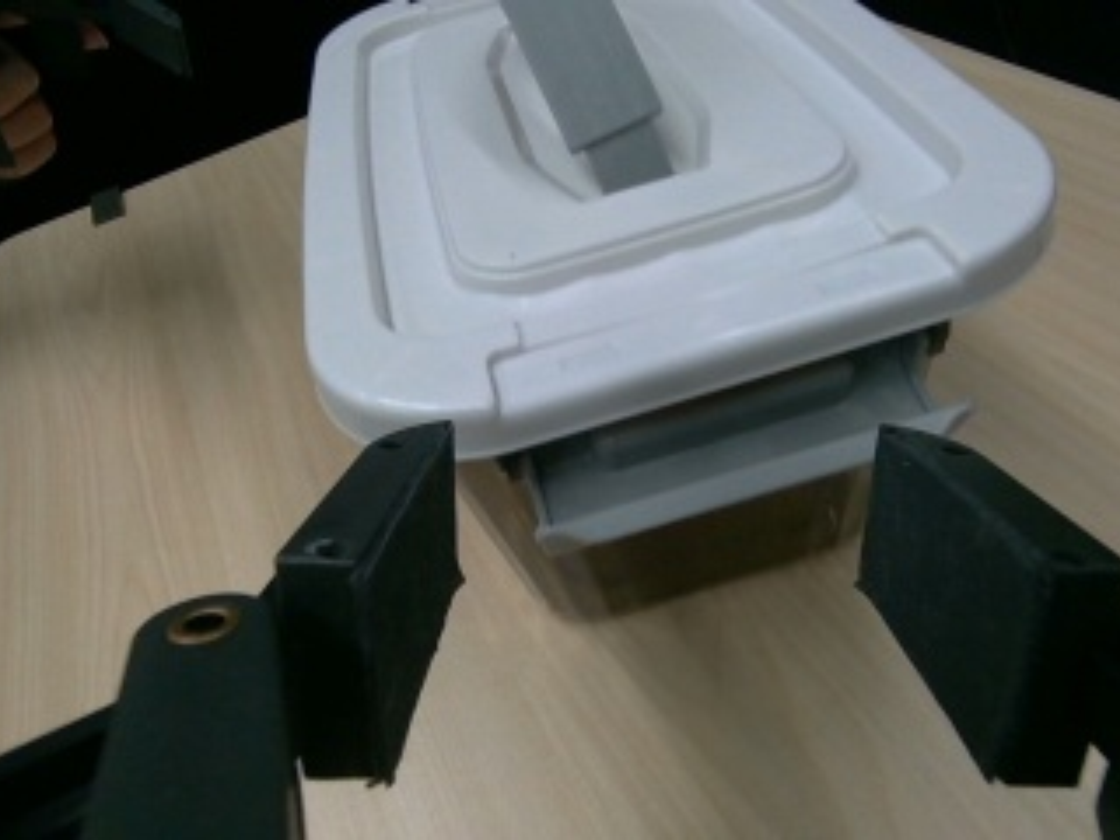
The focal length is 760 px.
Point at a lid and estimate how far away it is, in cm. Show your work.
Position in the image: (533, 306)
Endpoints: (306, 229), (1044, 229)
Span in pixels = 1044 - 306 = 738 px
Actual span ≈ 16.9 cm
Depth = focal length * actual span / span in pixels = 760 * 16.9 / 738 = 17.4 cm
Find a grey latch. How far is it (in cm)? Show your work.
Position in the image: (575, 40)
Endpoints: (551, 104), (643, 60)
Span in pixels = sqrt((643 - 551)^2 + (104 - 60)^2) = 102 px
Actual span ≈ 2.4 cm
Depth = focal length * actual span / span in pixels = 760 * 2.4 / 102 = 17.9 cm
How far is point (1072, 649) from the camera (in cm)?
6.9
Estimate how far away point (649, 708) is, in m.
0.23
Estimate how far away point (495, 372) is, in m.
0.15
